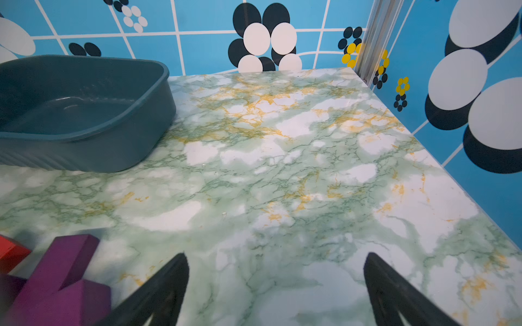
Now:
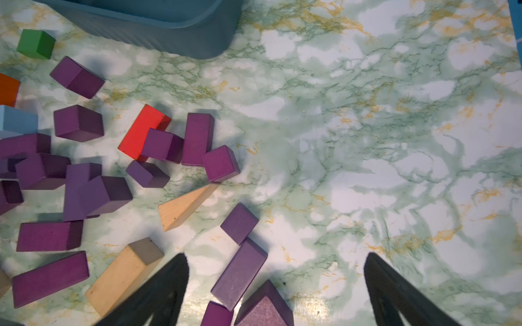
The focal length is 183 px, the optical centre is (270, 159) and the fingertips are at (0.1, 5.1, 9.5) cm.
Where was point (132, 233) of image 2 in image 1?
out of view
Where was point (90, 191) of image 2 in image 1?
out of view
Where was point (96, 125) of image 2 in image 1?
out of view
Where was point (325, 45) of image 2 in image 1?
[247, 148]
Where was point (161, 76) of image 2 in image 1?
[48, 197]
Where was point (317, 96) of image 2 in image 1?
[240, 194]
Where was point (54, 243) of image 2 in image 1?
out of view
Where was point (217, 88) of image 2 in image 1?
[119, 201]
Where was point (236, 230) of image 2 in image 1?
out of view
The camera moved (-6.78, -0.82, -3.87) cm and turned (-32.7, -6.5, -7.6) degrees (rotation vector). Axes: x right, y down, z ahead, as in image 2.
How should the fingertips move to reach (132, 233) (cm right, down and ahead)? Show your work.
In image 1: out of view, so can't triangulate
Depth ≈ 21.2 cm
Right of the camera ≈ -16.2 cm
Down from the camera ≈ 8.1 cm
From the fingertips = (right, down, depth) - fingertips = (-16.2, 8.1, 21.2) - (0.1, 5.1, 9.5) = (-16.3, 3.0, 11.7) cm
Between the fingers? no
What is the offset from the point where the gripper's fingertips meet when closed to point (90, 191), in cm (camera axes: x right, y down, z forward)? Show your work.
In image 1: out of view, so can't triangulate
Depth ≈ 19.0 cm
Right of the camera ≈ -18.9 cm
Down from the camera ≈ 3.1 cm
From the fingertips = (right, down, depth) - fingertips = (-18.9, 3.1, 19.0) - (0.1, 5.1, 9.5) = (-19.0, -2.0, 9.5) cm
Between the fingers? no
